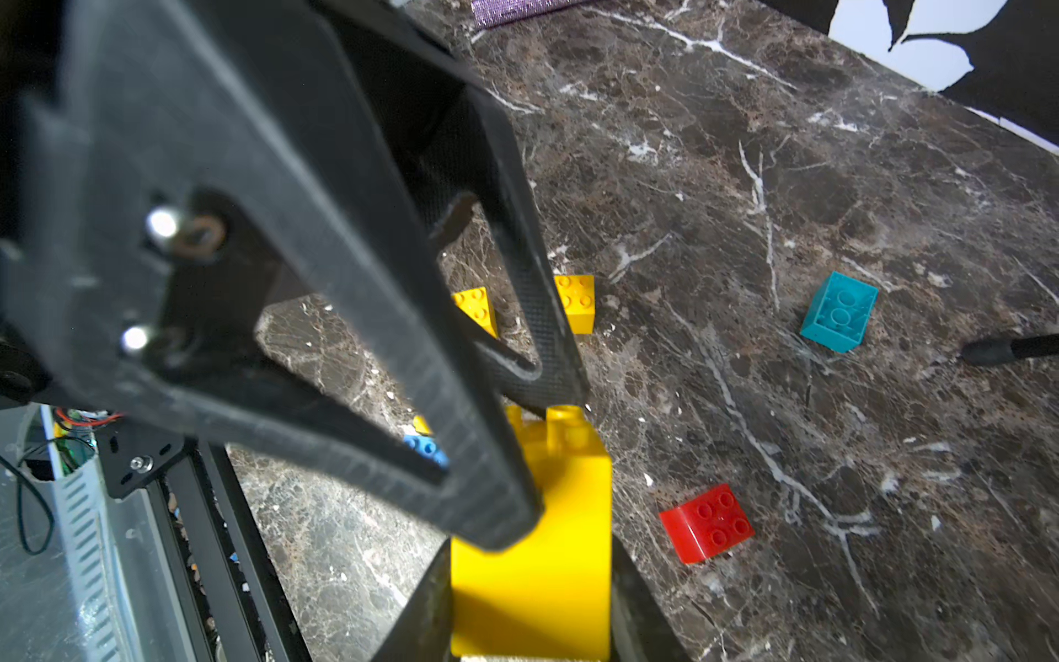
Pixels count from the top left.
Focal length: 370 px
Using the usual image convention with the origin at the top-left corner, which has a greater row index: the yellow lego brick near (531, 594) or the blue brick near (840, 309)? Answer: The yellow lego brick
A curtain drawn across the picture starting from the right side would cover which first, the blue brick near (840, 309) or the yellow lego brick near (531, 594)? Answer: The blue brick
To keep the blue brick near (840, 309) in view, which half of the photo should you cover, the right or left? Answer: Left
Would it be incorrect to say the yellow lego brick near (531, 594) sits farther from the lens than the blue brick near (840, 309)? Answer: Yes
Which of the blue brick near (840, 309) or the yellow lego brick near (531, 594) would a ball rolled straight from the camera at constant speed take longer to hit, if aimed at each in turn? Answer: The blue brick
